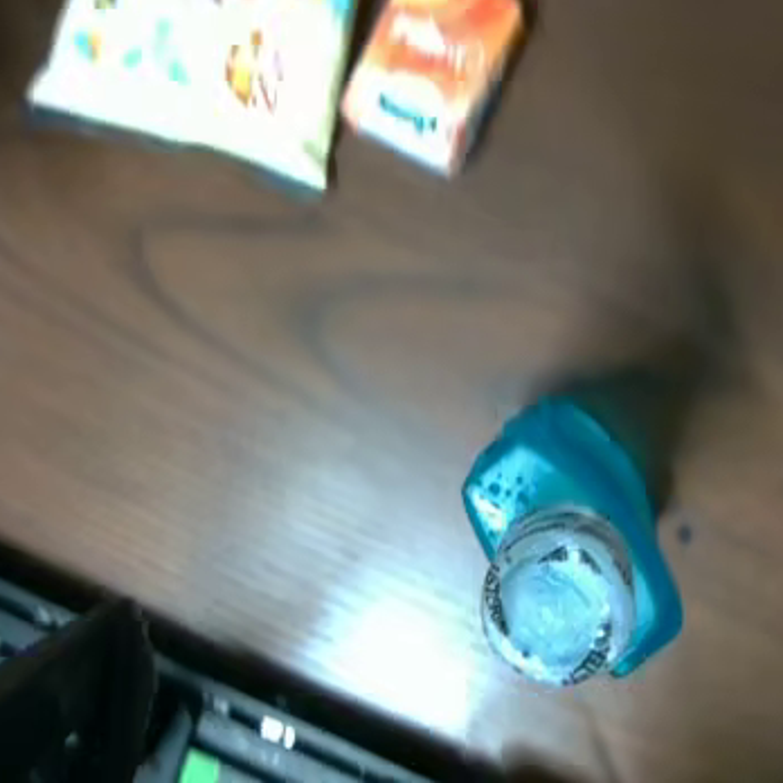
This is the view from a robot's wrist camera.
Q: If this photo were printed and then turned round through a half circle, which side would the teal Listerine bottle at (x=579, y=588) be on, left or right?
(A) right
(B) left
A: B
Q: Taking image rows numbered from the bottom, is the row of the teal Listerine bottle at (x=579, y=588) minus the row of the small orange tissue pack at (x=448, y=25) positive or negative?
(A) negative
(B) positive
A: A
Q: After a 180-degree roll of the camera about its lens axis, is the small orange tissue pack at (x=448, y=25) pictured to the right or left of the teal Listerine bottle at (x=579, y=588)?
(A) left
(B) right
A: B
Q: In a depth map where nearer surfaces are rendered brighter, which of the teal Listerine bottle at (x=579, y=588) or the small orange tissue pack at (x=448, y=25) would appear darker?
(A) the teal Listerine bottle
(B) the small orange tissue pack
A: B
